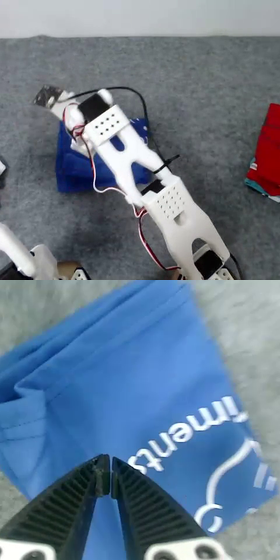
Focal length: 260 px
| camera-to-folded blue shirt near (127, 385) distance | 16.2 centimeters |
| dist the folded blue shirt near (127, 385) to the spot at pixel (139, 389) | 0.8 centimeters |
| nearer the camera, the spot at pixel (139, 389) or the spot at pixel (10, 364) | the spot at pixel (10, 364) |
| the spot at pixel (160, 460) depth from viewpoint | 18.1 centimeters |
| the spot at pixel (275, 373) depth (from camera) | 18.1 centimeters |
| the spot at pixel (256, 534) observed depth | 21.4 centimeters |
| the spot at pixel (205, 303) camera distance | 16.5 centimeters |
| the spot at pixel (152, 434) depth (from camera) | 17.3 centimeters |
